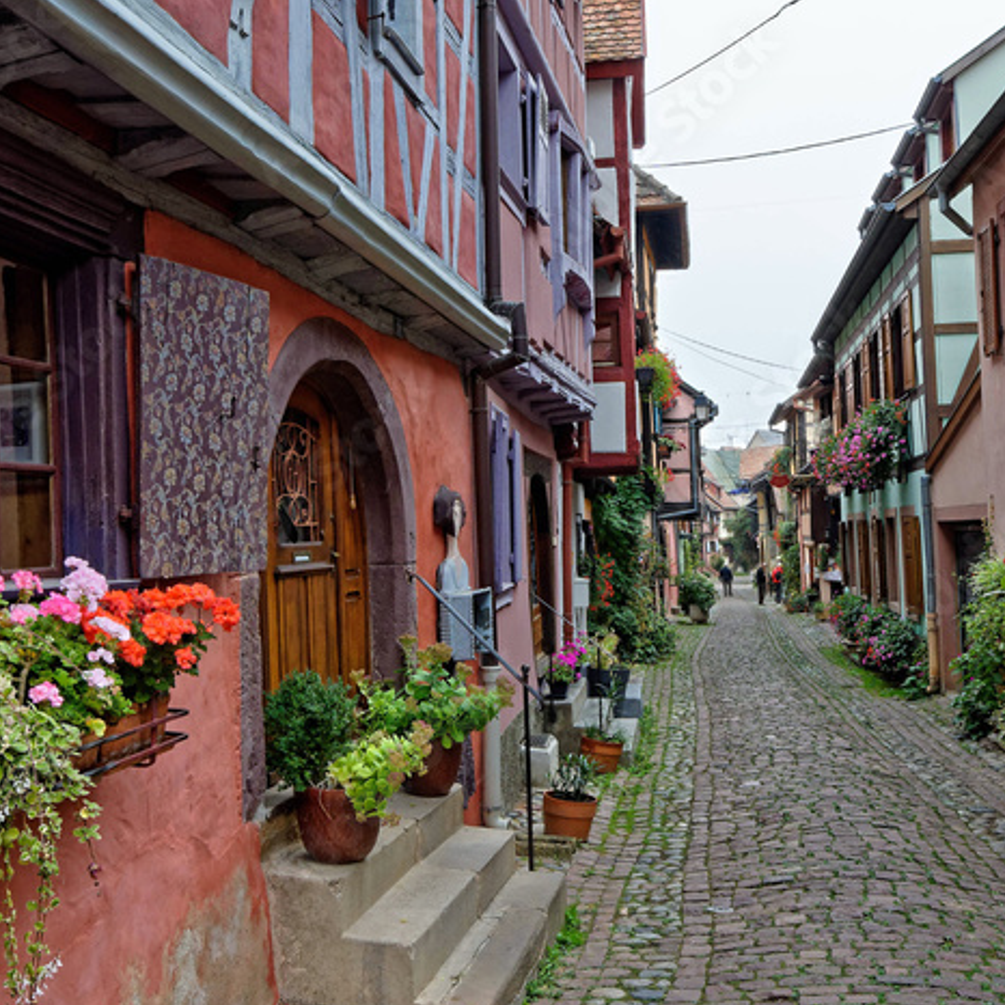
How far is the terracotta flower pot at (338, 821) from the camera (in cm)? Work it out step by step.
Endpoints: (298, 825), (381, 825)
True span: about 31.9 cm
Span in the image = 381 - 298 = 83 px
Focal length: about 1210 px
Distance = focal length * true span / span in the image = 1210 * 31.9 / 83 = 465.0 cm
